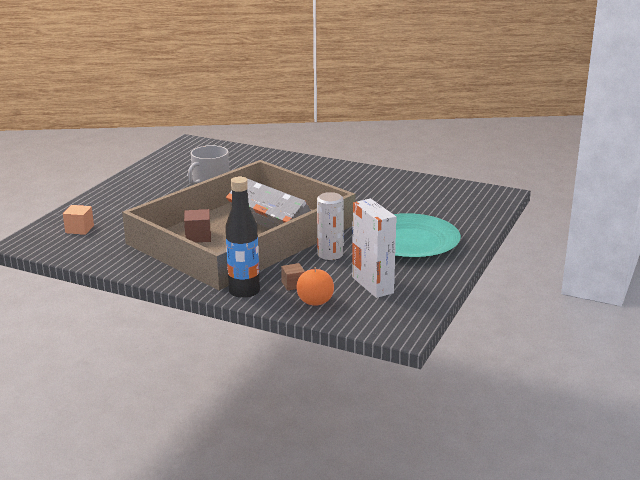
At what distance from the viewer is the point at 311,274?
5.683 ft

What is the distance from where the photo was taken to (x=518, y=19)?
4339 millimetres

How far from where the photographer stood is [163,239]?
6.188ft

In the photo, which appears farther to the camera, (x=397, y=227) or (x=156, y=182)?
(x=156, y=182)

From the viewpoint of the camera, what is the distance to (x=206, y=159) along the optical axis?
221.7 centimetres

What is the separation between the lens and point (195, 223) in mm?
1970

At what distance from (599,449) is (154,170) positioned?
130.9 cm

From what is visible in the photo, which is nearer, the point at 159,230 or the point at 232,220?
the point at 232,220

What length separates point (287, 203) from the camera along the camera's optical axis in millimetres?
1979

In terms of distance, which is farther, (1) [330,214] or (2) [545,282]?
(2) [545,282]

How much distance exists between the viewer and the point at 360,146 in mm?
4205

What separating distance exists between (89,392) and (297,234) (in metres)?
0.937

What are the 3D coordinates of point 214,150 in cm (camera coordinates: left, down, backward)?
(25.9, -22.0, -229.9)

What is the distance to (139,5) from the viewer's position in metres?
4.205

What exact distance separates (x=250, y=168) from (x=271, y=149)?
31.2 cm

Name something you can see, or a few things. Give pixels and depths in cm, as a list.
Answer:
- box (373,247): 174.5 cm
- block (78,219): 202.1 cm

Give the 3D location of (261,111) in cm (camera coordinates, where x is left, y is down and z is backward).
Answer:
(27.9, -61.3, -446.0)

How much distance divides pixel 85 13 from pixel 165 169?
2.125m
